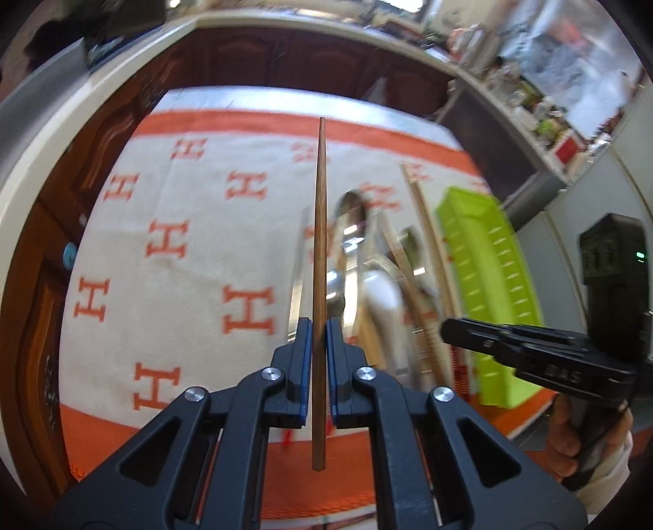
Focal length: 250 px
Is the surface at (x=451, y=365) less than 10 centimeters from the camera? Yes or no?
no
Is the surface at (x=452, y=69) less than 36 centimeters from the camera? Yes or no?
no
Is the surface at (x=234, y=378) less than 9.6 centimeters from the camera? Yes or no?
no
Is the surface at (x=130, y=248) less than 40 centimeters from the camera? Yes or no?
yes
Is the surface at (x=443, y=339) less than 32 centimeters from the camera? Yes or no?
yes
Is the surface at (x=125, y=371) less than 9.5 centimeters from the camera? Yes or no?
no
